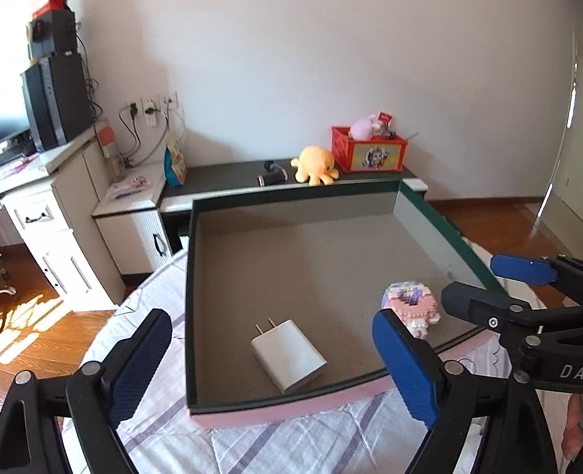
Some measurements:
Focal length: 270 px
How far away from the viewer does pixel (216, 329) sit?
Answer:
about 224 millimetres
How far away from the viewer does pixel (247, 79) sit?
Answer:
about 1061 millimetres
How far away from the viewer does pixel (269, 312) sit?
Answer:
about 247 millimetres
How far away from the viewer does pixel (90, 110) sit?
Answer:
about 864 millimetres
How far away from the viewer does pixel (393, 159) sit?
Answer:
about 1224 millimetres
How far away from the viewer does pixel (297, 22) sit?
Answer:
about 934 millimetres
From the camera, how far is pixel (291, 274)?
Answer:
about 288 millimetres
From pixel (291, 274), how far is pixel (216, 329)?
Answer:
about 100 millimetres
